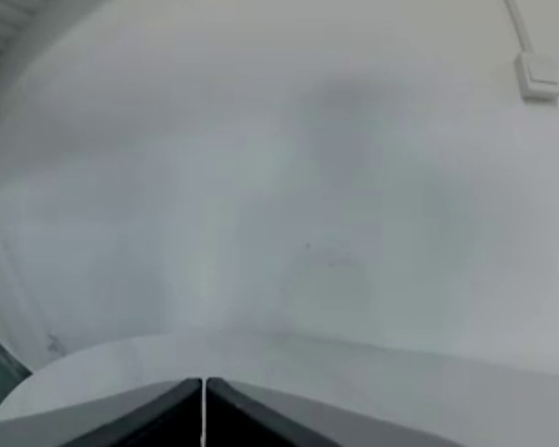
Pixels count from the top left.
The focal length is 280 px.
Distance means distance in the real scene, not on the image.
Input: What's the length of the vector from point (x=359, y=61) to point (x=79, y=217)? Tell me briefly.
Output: approx 102.5 centimetres
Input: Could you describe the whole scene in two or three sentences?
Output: The view is almost entirely white, with a plain wall behind a pale surface that has a curved edge. Two black gripper fingers poke in from the bottom, nearly touching each other. A small white box with a cable running up from it is on the wall at the upper right, and a bit of dark green shows at the left edge.
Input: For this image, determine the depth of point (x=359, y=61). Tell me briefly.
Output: The depth is 57.4 centimetres.
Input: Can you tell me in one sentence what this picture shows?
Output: A pair of black gripper fingers points toward a plain white surface with a curved edge, in front of a white wall.
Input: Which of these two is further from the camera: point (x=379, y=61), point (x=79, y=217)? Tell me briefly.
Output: It would be point (x=79, y=217).
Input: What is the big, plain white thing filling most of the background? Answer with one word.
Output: Wall
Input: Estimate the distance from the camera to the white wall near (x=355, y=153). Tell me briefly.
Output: Its depth is about 57.4 centimetres.
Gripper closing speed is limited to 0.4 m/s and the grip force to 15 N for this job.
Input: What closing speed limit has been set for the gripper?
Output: The gripper's closing speed is limited to 0.4 m/s.
